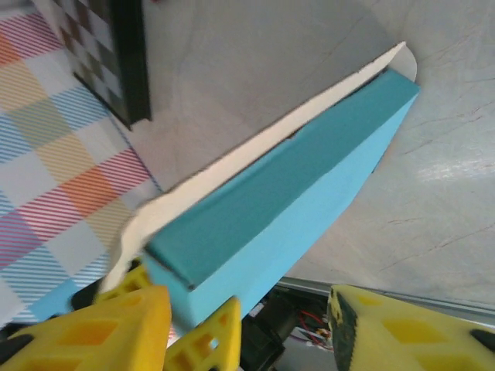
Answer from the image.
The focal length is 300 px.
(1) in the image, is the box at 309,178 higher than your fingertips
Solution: yes
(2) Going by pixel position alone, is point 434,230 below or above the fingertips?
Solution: above
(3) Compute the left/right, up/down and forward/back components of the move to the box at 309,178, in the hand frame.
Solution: right: 0.030 m, up: 0.011 m, forward: 0.065 m
